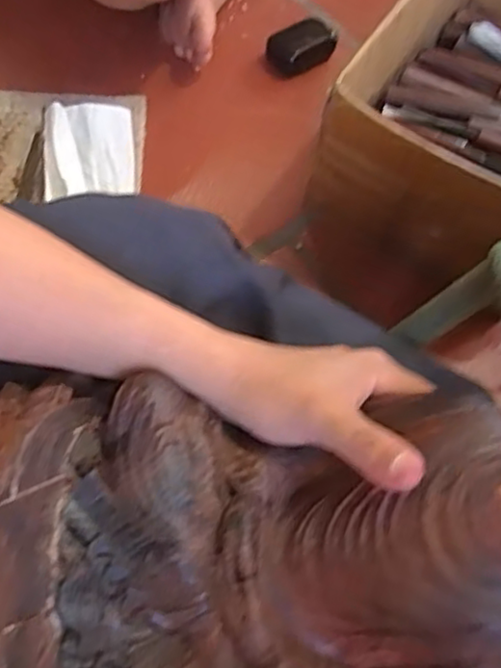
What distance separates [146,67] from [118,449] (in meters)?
0.55

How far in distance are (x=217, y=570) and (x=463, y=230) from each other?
0.36 metres

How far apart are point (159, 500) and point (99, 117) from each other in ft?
1.56

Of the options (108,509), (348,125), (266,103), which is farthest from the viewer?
(266,103)

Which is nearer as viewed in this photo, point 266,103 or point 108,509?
point 108,509

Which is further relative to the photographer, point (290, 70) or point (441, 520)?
point (290, 70)

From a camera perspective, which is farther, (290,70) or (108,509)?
(290,70)

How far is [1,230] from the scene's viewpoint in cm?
32.2

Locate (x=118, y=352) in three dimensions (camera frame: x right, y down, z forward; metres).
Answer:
(-0.067, 0.008, 0.332)

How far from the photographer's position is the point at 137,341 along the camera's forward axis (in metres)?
0.33

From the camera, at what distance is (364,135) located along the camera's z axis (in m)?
0.54

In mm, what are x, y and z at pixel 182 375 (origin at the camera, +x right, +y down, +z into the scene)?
(-35, 20, 335)

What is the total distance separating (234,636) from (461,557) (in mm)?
97

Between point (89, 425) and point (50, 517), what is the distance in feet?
0.17

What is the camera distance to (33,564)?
0.29m

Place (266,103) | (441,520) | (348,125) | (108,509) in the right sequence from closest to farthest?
(441,520)
(108,509)
(348,125)
(266,103)

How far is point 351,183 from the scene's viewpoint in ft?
1.93

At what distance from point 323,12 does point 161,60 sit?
0.660 ft

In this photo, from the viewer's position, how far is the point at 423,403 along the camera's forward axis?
0.31m

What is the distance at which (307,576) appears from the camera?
31.3 cm

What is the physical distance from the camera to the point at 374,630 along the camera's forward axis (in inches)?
11.59

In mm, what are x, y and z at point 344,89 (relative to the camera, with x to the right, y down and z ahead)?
(72, -195, 528)

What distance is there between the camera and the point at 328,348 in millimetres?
349
